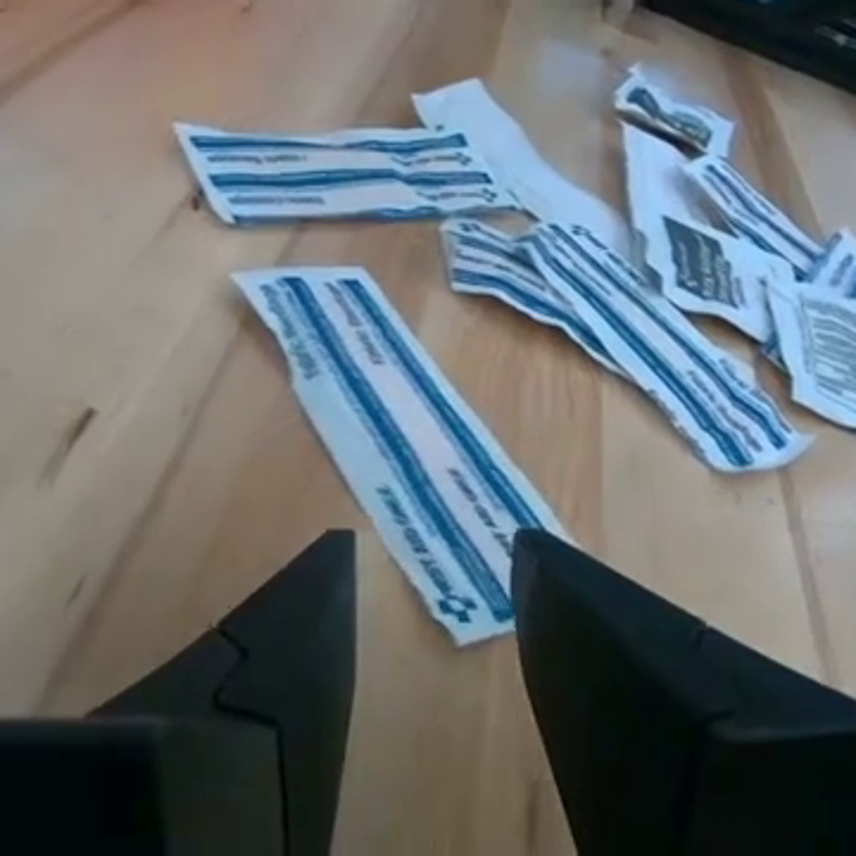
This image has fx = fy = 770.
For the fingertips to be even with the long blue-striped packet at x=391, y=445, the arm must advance 0.038m.
